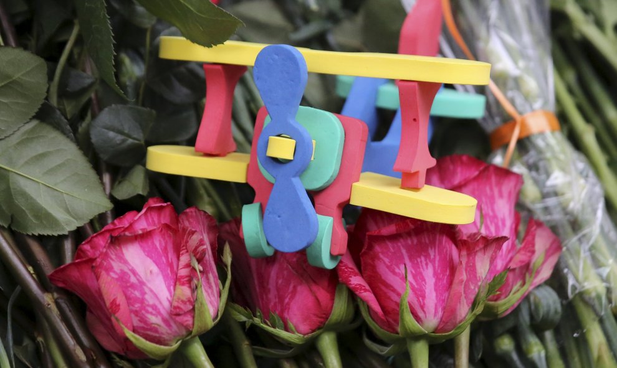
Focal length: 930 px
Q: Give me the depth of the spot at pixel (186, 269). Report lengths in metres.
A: 0.272 m
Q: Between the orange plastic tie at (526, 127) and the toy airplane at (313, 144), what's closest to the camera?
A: the toy airplane
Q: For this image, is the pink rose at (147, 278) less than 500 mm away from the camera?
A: yes
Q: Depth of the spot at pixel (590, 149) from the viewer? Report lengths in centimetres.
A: 39.0 cm
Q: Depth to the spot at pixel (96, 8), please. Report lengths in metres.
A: 0.297 m
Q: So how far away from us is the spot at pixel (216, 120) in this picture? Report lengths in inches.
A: 11.9 in
